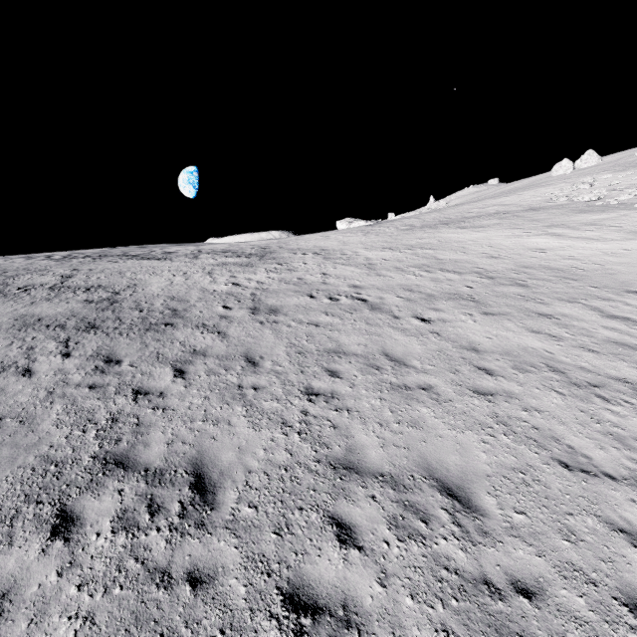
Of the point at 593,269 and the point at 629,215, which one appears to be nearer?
the point at 593,269

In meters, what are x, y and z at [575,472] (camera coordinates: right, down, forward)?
(4.51, 2.70, 5.59)

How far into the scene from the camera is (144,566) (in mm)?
4199

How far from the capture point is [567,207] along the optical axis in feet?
83.9

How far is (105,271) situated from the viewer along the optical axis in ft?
75.3

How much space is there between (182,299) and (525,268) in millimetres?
16760

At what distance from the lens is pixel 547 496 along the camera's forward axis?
203 inches

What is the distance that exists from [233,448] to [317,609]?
2.98 m

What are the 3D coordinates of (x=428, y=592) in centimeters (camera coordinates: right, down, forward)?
(137, 342, 397)

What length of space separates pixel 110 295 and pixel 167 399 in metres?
11.4

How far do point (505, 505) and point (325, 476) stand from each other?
2.87 meters

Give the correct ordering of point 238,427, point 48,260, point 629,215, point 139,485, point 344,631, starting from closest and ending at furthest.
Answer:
point 344,631
point 139,485
point 238,427
point 629,215
point 48,260

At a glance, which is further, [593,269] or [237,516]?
[593,269]

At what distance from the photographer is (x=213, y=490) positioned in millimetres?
5258

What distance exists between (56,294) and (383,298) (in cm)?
1667

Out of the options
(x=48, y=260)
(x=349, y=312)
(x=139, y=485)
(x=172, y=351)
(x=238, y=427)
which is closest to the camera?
(x=139, y=485)

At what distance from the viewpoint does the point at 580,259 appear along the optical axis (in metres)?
16.0

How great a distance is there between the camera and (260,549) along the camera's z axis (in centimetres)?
441

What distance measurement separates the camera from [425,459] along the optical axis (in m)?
5.86

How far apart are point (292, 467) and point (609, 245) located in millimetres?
20810

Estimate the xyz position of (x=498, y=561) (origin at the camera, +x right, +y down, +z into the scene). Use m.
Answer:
(2.42, 3.28, 4.29)

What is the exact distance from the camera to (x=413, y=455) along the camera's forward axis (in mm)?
5945

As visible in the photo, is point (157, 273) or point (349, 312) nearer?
point (349, 312)
